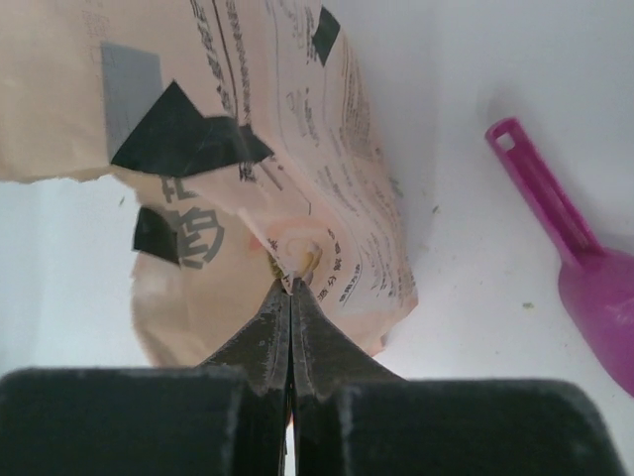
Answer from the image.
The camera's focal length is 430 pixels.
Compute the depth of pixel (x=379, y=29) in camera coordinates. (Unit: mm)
about 353 mm

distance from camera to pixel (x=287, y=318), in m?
about 0.106 m

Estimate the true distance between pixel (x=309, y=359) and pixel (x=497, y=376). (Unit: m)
about 0.293 m

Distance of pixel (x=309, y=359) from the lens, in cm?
about 8.1 cm

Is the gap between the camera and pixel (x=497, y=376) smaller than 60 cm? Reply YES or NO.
YES

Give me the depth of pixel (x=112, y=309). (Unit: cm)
about 40.7 cm

